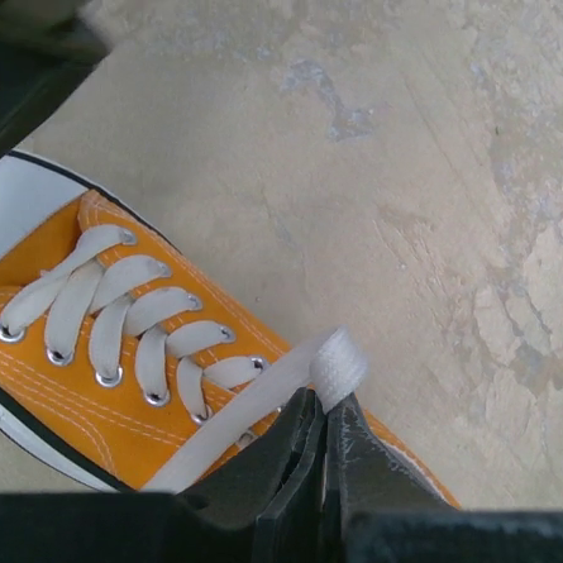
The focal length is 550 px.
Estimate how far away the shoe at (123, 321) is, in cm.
18.8
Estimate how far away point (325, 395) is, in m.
0.128
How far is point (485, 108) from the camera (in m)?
0.348
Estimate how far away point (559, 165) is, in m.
0.360
